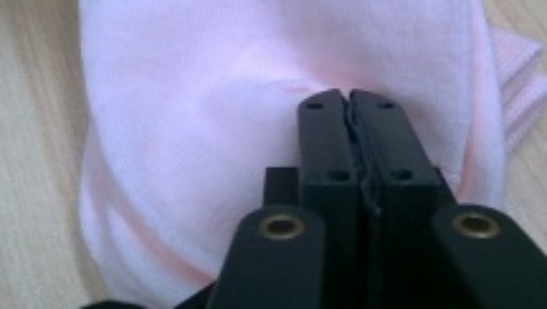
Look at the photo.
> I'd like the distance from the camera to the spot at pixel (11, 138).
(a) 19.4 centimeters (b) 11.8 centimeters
b
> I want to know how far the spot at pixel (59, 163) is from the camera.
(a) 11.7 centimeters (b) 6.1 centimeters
a
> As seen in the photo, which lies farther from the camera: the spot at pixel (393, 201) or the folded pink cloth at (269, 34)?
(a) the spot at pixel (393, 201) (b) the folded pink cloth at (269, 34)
b
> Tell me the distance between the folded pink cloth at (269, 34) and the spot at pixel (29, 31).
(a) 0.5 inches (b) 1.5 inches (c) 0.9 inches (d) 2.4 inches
d
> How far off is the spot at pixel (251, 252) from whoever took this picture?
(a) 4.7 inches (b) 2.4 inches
b
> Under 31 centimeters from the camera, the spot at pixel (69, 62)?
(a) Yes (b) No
a
